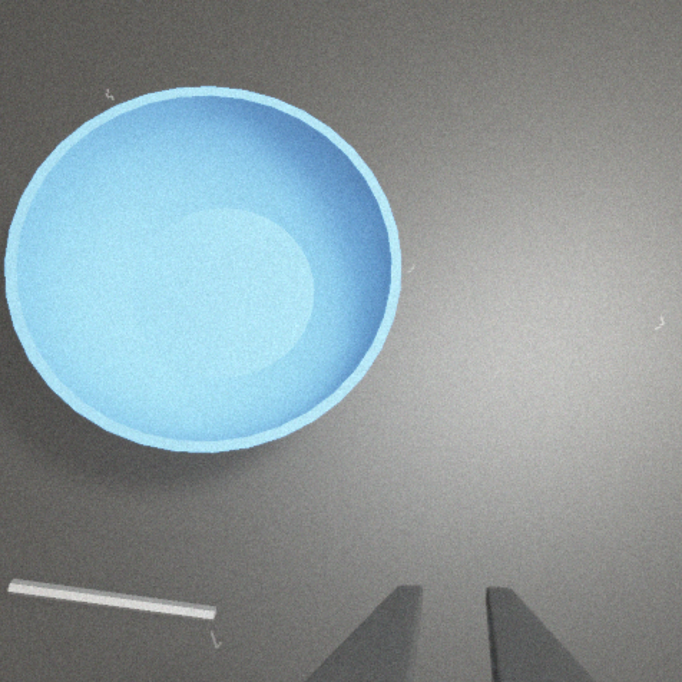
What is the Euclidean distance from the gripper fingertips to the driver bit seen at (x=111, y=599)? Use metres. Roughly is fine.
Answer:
0.14 metres
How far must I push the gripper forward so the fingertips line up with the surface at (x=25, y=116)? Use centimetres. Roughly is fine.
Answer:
12 centimetres
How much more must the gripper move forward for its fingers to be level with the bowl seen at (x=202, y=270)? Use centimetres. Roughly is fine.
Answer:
12 centimetres
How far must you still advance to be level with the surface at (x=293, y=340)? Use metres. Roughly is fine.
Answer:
0.12 metres
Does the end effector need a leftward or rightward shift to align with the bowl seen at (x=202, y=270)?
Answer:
left
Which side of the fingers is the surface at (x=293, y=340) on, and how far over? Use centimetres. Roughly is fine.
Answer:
left 6 centimetres
